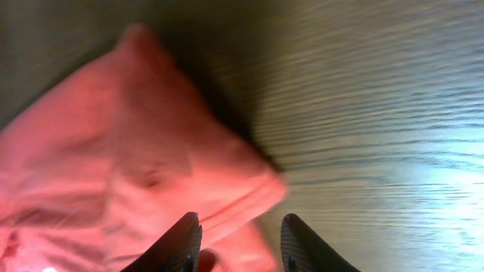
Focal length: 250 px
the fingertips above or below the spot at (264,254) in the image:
above
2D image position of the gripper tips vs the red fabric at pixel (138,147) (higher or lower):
lower
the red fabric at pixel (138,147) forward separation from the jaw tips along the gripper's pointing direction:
0.07 meters
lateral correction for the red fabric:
left: 0.07 meters
